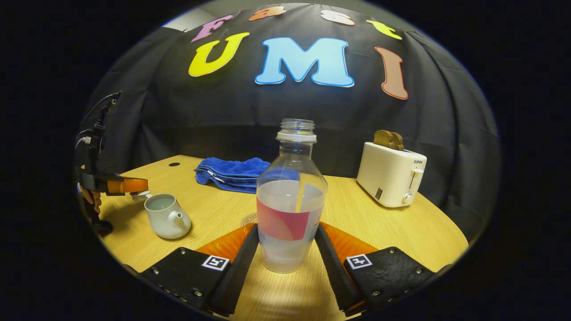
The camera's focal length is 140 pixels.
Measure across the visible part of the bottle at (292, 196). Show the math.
True size ≈ 5.4 cm
Edges: (256, 194), (325, 198)
Apparent size = √((325 - 256)² + (198 - 194)²) = 69 px
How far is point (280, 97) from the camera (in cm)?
45.4
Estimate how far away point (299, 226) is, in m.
0.10
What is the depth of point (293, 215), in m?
0.10
